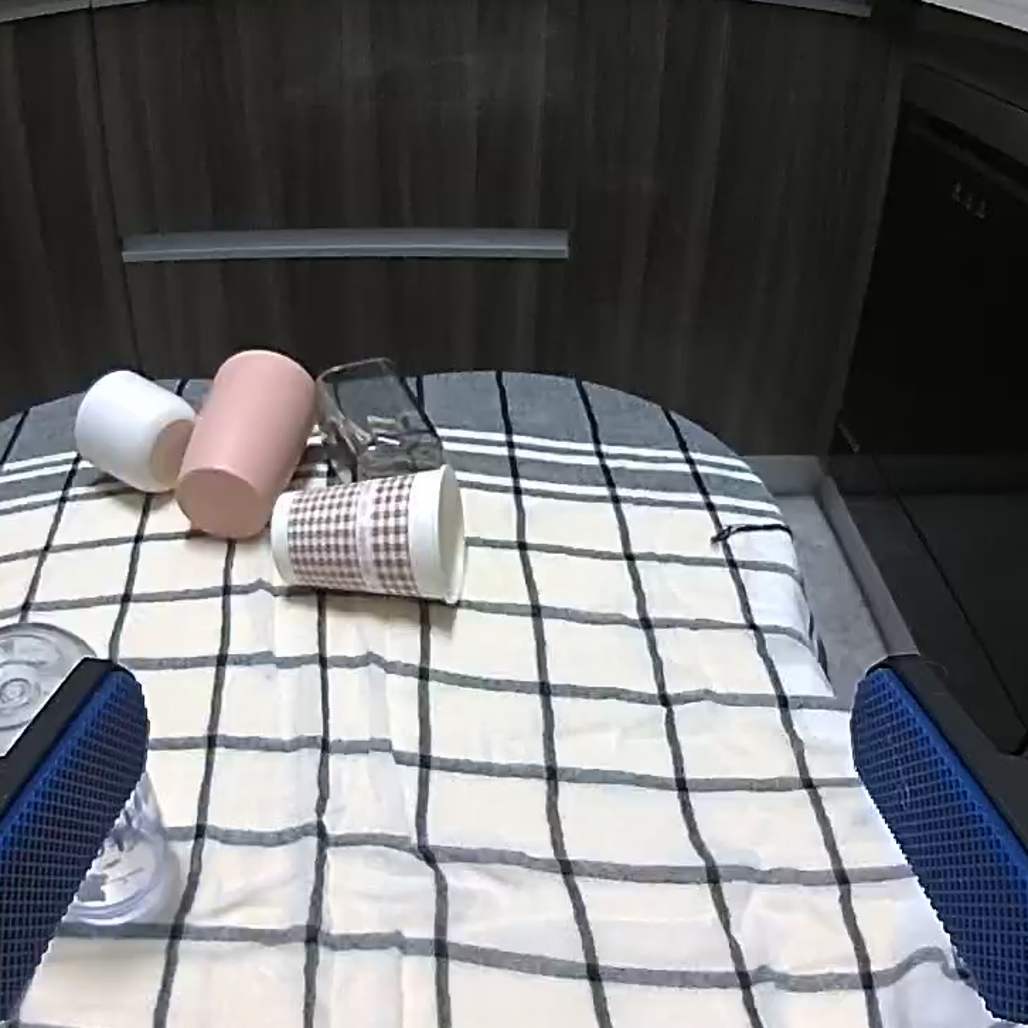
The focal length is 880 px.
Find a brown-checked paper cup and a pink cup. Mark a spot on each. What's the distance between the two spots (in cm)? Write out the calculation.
Brown-checked paper cup: at (387, 534), depth: about 43.3 cm
Pink cup: at (245, 445), depth: about 49.1 cm
Gap across the image: about 10.0 cm
Depth gap = 49.1 - 43.3 = 5.8 cm
Distance = sqrt(gap across the image^2 + depth gap^2) = sqrt(10.0^2 + 5.8^2) = 11.6 cm
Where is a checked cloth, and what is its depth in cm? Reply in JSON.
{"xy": [544, 950], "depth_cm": 29.6}
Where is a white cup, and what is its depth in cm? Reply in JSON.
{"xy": [135, 425], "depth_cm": 50.9}
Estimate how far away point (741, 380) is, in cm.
120.1
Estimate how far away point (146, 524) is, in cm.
51.2
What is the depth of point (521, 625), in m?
0.455
